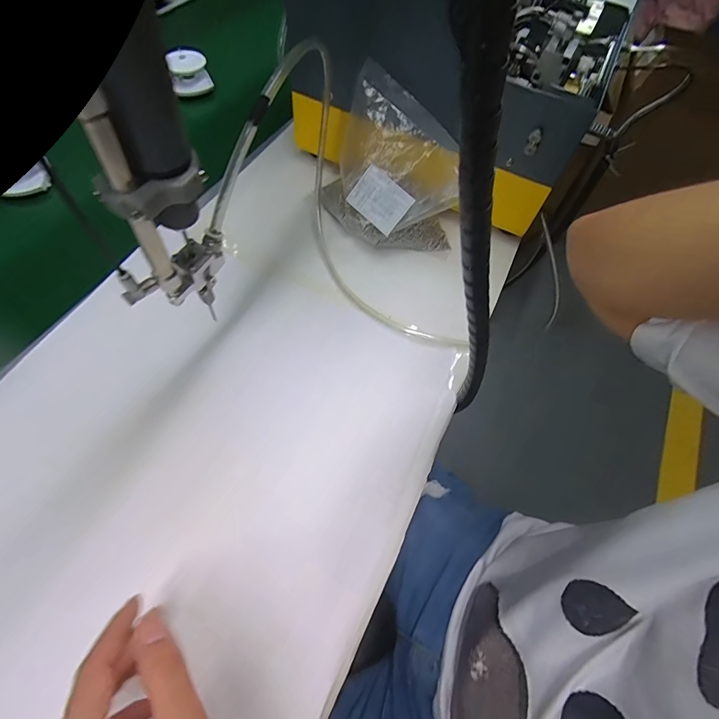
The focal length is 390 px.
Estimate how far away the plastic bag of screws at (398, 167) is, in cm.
46.3
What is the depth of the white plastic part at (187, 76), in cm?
64.5
